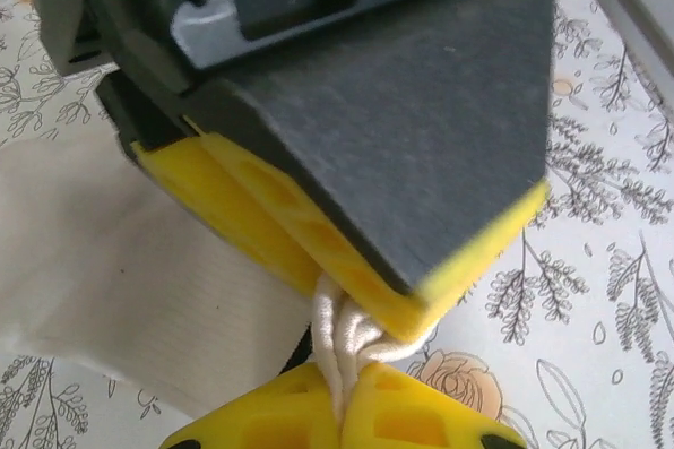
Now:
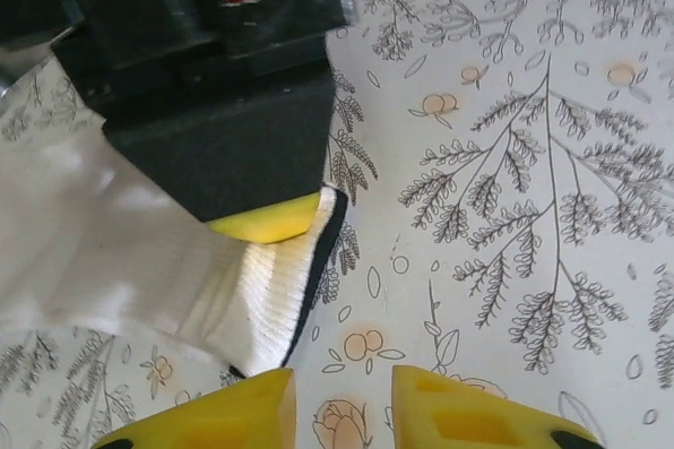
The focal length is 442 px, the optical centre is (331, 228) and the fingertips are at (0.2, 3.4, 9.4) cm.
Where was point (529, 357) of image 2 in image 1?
[506, 330]
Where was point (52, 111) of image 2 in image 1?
out of view
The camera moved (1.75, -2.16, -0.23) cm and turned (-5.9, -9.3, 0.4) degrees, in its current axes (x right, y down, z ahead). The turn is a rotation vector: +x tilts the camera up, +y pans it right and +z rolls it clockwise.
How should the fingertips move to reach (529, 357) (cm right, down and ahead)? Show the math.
In image 1: (506, 330)
Lens distortion: small
Without the rotation = (506, 330) rotated by (5.9, 9.3, -0.4) degrees = (592, 288)
Shift in y = 288 − 357 = -69 px
Pixels from centre = 288 − 228 = 60 px
Depth = (focal length × move down − pixels from centre × move ahead) / shift = (442 × (-2.16) − 60 × (-0.23)) / (-69) = (-954.72 − (-13.8)) / (-69) = -940.92 / (-69) = 13.6 cm
Right of the camera = (x − centre x) × depth / focal length = (529 − 331) × 13.6 / 442 = 6.1 cm
Down from the camera = (y − centre y) × depth / focal length = (357 − 228) × 13.6 / 442 = 4.0 cm
Offset = (right, down, depth) − fingertips = (6.1, 4.0, 13.6) − (0.2, 3.4, 9.4) = (5.9, 0.6, 4.2) cm
Would closing now pinch that exact spot? no
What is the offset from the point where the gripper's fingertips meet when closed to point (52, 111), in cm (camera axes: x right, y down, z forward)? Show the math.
In image 1: out of view, so can't triangulate
Depth ≈ 23.2 cm
Right of the camera ≈ -14.9 cm
Down from the camera ≈ -6.2 cm
Offset = (right, down, depth) − fingertips = (-14.9, -6.2, 23.2) − (0.2, 3.4, 9.4) = (-15.1, -9.6, 13.8) cm
Would closing now pinch that exact spot? no
